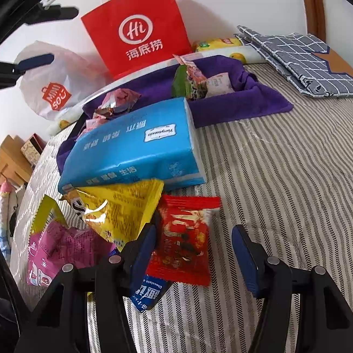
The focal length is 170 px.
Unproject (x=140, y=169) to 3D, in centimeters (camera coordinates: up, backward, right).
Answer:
(0.6, -13.4, -2.9)

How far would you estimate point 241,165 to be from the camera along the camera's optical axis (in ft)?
0.522

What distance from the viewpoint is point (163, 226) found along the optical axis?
11.5 centimetres

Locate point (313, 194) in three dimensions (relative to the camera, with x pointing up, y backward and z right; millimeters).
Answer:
(-15, -116, 125)

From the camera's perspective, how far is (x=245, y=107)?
7.35 inches

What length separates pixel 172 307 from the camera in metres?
0.104

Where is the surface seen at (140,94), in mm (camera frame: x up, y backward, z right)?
(165, -306, -75)

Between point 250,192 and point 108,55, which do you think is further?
point 108,55

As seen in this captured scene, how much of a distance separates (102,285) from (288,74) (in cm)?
36.6

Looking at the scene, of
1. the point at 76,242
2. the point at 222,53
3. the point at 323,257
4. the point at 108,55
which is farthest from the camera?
the point at 108,55

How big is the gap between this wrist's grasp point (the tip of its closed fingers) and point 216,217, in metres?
0.024

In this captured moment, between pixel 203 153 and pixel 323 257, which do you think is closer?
pixel 323 257

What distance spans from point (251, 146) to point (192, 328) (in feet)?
0.606

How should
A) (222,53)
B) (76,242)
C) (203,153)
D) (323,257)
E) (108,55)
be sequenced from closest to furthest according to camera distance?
(323,257) → (76,242) → (203,153) → (222,53) → (108,55)

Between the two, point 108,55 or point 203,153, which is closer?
point 203,153

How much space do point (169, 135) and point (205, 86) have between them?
0.153m

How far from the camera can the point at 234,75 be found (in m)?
0.220

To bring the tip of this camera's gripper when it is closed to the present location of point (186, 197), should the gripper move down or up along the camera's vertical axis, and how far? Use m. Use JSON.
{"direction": "up", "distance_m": 0.027}

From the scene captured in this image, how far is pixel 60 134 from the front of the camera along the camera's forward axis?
410 millimetres

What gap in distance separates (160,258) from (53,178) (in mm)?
304

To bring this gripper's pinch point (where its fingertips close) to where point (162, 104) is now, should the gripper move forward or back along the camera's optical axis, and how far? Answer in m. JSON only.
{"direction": "forward", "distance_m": 0.036}

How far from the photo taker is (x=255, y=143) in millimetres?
170

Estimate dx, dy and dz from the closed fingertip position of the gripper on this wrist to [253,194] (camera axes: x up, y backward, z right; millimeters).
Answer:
(28, -12, 54)

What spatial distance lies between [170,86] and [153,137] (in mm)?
233

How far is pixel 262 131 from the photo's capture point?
17.6 centimetres

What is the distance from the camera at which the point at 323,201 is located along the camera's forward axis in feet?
0.354

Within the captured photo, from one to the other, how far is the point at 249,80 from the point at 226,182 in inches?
5.95
